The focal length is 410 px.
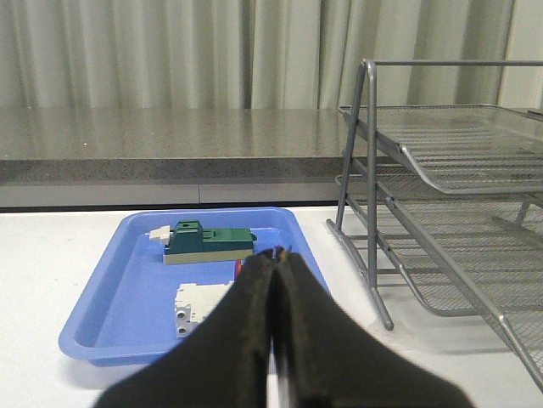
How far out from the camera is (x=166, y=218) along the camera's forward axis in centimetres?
65.1

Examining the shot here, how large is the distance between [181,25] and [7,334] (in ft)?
3.093

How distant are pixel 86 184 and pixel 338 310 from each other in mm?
722

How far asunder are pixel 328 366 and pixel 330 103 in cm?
121.2

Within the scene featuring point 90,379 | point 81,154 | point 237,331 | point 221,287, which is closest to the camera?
point 237,331

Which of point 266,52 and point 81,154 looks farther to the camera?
point 266,52

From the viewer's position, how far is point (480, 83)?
126.3 centimetres

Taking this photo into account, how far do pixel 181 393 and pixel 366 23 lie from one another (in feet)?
4.143

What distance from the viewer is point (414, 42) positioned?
46.94 inches

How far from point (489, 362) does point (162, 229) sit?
410 mm

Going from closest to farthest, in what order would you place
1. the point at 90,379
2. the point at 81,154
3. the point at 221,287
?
1. the point at 90,379
2. the point at 221,287
3. the point at 81,154

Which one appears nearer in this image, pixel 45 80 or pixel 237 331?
pixel 237 331

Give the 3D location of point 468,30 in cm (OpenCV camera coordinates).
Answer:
(56.9, -44.8, 121.7)

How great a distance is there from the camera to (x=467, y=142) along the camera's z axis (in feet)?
1.872

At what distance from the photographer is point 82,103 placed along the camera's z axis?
1250mm

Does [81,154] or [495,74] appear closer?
[81,154]

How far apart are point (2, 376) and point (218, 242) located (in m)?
0.268

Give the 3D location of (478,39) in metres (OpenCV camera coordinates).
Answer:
(0.600, -0.424, 1.224)

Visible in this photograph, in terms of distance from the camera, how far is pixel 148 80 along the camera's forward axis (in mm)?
1205

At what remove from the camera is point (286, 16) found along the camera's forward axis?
1148 mm

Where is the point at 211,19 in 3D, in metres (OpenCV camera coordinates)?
(-0.171, -0.465, 1.180)

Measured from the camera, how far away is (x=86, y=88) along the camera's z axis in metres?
1.228

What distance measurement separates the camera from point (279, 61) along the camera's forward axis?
1202 mm
